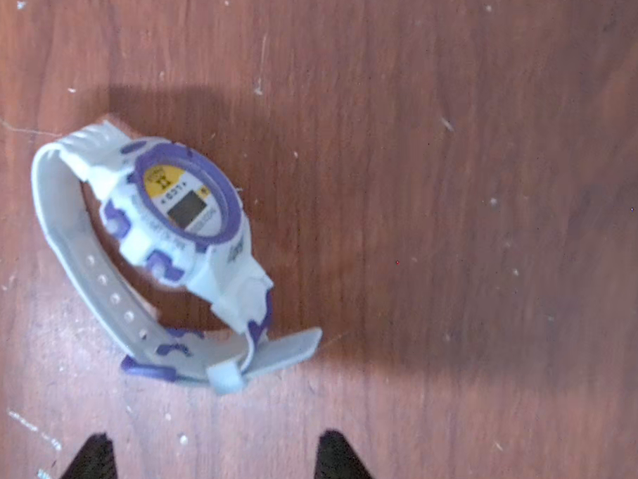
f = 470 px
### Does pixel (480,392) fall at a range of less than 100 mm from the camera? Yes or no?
no

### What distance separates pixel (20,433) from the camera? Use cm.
That's 12.9 cm.

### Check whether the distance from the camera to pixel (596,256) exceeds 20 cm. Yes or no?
no

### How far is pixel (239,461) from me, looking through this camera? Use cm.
Estimated at 13.5 cm.

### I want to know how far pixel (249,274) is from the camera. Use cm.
Approximately 10.6 cm.

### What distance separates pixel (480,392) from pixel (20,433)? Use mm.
Roughly 127 mm.

